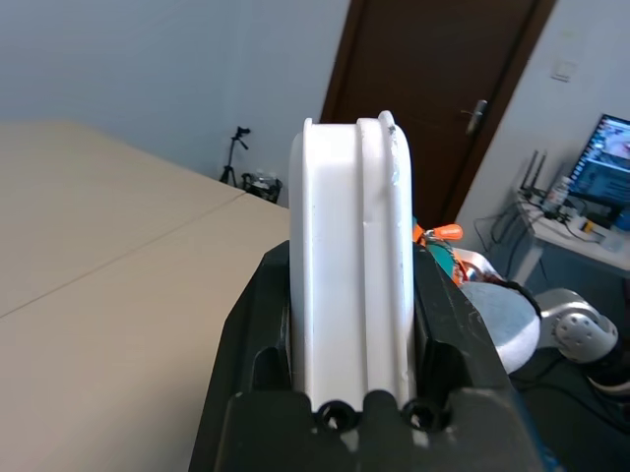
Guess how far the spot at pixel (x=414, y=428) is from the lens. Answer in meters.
Looks like 0.06 meters.
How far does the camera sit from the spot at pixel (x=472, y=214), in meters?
Somewhere near 2.15 meters.
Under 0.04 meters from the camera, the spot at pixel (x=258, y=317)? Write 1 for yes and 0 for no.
0
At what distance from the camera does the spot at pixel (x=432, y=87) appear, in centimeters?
It's about 201 centimeters away.
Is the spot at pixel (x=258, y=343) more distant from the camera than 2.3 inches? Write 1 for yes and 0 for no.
1
